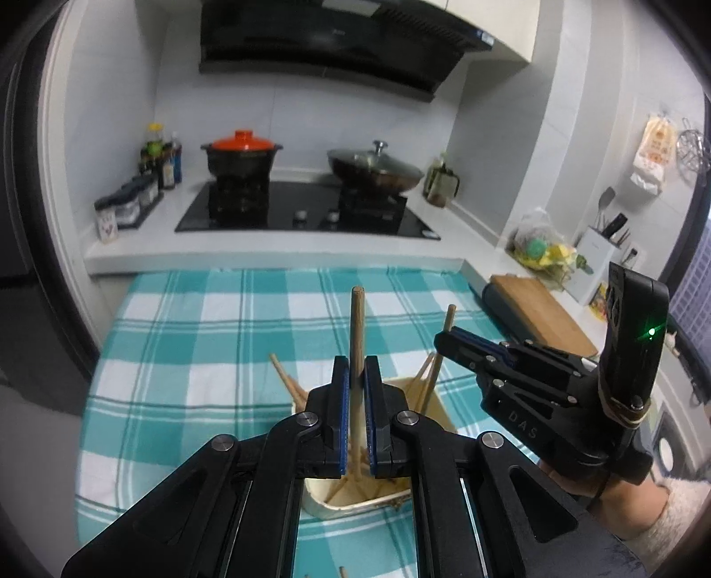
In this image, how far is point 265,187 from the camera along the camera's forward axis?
756 mm

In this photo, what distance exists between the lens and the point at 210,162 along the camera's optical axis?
0.633m

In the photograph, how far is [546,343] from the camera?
0.470 meters

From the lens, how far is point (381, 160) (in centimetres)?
75.6

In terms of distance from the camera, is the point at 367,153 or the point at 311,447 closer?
the point at 311,447

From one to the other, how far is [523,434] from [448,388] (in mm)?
376

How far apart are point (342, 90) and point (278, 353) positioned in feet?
3.141

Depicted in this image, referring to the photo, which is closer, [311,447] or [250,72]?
[311,447]

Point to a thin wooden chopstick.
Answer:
[356, 329]

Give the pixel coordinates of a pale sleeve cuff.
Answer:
(679, 516)

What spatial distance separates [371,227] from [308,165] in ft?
1.562

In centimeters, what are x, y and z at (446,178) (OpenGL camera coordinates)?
(39.0, 48.4, -103.5)

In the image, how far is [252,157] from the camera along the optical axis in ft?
2.085

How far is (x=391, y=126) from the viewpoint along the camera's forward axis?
3.177ft

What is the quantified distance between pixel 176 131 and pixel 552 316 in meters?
1.350

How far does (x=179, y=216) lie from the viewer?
62.1 centimetres

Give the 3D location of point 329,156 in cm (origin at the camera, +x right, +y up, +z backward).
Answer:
(-7.3, 42.2, -76.6)

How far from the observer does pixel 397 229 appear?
2.562ft

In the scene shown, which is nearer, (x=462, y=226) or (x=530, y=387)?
(x=530, y=387)
